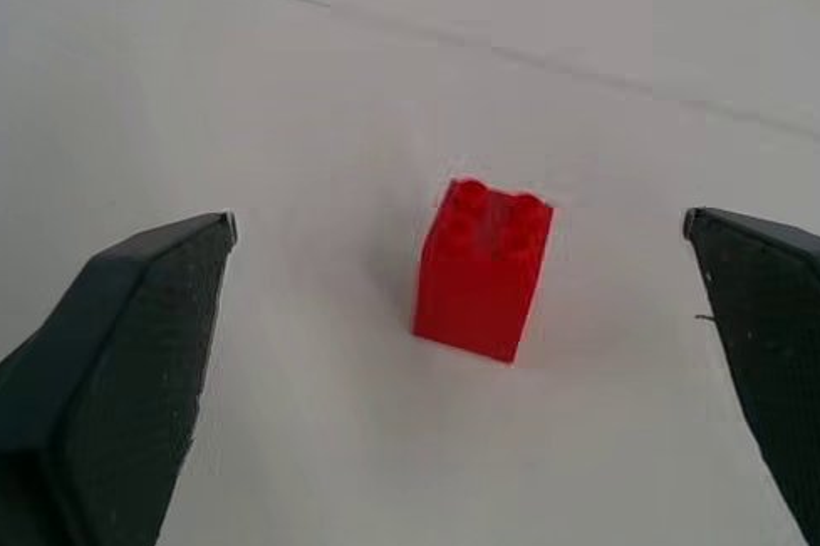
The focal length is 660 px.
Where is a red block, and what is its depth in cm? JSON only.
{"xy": [483, 268], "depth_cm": 16.2}
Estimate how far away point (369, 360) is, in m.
0.176
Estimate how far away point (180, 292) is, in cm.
8.1
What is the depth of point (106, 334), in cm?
6.3
